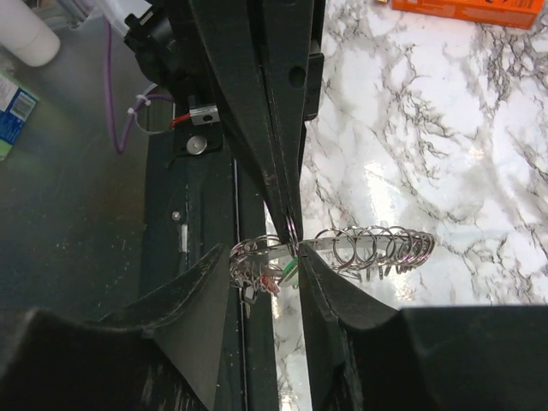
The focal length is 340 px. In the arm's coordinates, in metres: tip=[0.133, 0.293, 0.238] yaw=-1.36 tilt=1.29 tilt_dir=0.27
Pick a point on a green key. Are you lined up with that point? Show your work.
Green key: pixel (290, 272)
Spot straight below the gripper: (281, 272)
Gap right in the image ≈ 0.005 m
Gap up in the image ≈ 0.000 m
Image right, in the arm's axes = (cos(yaw), sin(yaw)) = (cos(-1.36), sin(-1.36)) = (0.209, -0.978)
Image up, in the arm's axes = (-sin(yaw), cos(yaw)) = (0.978, 0.209)
Move = gap right · image right + gap up · image up = 0.005 · (0.209, -0.978) + 0.000 · (0.978, 0.209) = (0.001, -0.005) m
Goal = tip + move = (0.133, 0.293) + (0.001, -0.005) = (0.134, 0.288) m
Distance to move = √(0.001² + (-0.005)²) = 0.005 m
Lined up (within 0.02 m)? 0.005 < 0.02, so yes
